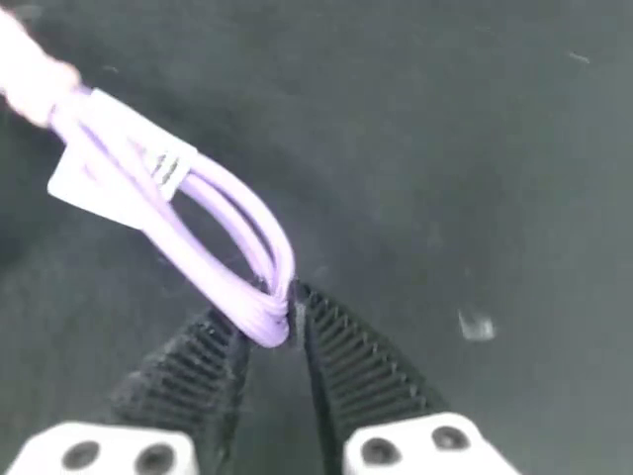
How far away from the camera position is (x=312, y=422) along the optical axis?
211 mm

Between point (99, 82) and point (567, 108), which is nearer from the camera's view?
point (99, 82)

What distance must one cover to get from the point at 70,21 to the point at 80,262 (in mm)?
84

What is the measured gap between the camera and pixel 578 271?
0.242 meters

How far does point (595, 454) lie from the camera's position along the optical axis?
278 millimetres

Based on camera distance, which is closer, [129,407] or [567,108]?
[129,407]

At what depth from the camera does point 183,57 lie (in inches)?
6.42

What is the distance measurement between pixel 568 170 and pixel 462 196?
0.062 metres

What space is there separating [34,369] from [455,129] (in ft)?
0.654

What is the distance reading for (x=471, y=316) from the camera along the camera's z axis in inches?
8.89

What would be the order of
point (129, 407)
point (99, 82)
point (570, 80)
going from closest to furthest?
1. point (129, 407)
2. point (99, 82)
3. point (570, 80)

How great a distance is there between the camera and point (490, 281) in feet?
0.738

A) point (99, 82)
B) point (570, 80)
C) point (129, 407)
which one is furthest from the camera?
point (570, 80)

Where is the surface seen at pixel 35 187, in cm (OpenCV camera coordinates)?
(-9.7, -1.6, 15.8)

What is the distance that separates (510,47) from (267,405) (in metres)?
0.195

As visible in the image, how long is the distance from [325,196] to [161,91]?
0.250 feet

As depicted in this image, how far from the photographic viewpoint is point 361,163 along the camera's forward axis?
19.3 cm

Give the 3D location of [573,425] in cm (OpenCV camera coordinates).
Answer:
(15.5, 11.4, 26.5)

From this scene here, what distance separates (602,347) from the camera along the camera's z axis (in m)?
0.259

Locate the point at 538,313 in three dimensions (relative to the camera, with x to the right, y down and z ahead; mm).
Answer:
(121, 43, 239)

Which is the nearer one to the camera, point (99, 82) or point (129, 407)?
point (129, 407)

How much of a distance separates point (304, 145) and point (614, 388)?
243 mm

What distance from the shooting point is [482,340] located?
0.755 feet
